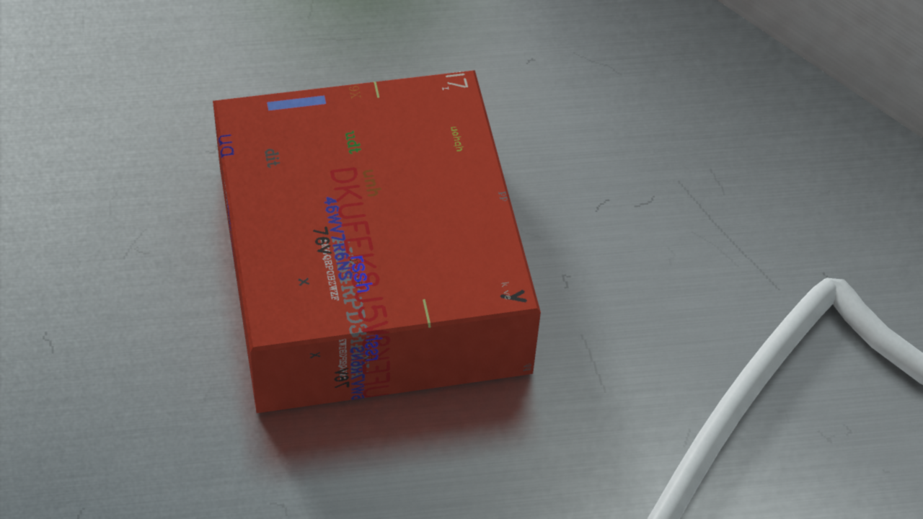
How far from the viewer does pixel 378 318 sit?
0.434m

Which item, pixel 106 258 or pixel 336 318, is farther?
pixel 106 258

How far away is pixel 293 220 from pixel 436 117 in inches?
1.99

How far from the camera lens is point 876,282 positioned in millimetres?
483

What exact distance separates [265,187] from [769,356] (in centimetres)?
13.6

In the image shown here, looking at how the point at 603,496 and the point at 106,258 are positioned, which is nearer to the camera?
the point at 603,496

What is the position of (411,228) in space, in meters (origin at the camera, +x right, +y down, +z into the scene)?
(-0.013, -0.008, 0.451)

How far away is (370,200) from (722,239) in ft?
0.330

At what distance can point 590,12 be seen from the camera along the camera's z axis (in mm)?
541

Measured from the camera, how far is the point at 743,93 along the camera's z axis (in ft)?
1.716

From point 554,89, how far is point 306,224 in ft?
0.344

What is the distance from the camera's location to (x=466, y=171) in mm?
463

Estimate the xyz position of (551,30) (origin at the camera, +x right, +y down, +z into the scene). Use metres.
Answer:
(0.027, -0.068, 0.536)

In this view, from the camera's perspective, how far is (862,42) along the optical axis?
0.511m

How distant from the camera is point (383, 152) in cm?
46.6

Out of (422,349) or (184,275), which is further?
(184,275)

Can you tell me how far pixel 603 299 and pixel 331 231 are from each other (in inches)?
3.03

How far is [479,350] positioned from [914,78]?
0.154 m

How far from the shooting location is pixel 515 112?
0.515m

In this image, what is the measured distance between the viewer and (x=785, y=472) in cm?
44.5

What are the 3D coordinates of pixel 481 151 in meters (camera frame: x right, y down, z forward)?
(0.005, -0.028, 0.468)
